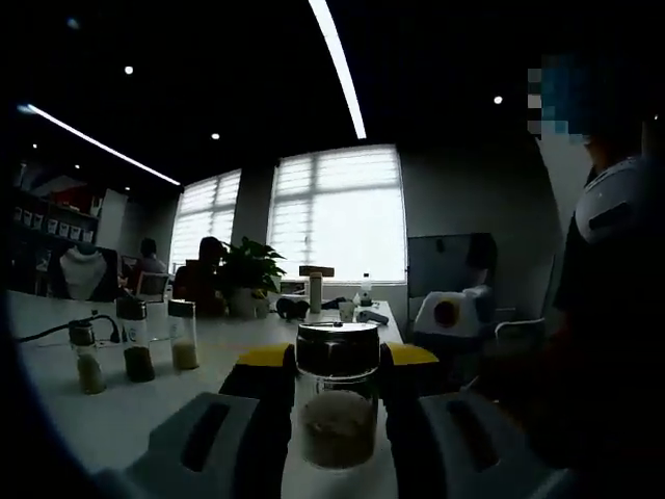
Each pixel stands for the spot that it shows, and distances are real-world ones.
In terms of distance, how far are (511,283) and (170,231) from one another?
213.63 inches

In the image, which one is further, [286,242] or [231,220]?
[231,220]

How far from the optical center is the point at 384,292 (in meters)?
2.24

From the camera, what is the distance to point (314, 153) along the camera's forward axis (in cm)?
286.0

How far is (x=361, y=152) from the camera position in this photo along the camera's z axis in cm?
269.2

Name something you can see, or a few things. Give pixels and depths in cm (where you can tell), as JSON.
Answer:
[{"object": "silver metal cap", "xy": [338, 351], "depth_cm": 8.8}, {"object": "white table", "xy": [125, 411]}]

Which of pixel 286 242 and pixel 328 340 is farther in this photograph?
pixel 286 242

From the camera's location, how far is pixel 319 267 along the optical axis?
1963 mm

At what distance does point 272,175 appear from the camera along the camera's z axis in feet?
9.45

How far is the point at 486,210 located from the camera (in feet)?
6.74

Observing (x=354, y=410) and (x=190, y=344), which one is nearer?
(x=354, y=410)

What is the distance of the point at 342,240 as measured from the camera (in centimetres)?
255.2

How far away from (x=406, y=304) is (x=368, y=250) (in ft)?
2.43

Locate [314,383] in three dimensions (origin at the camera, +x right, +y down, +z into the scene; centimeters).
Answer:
(-1.3, 6.7, 9.3)

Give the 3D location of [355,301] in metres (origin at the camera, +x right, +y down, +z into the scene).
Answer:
(0.105, 0.346, 1.384)

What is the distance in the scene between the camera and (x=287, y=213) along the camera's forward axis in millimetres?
2789

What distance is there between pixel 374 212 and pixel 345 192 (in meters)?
0.45

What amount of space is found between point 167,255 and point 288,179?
2814mm
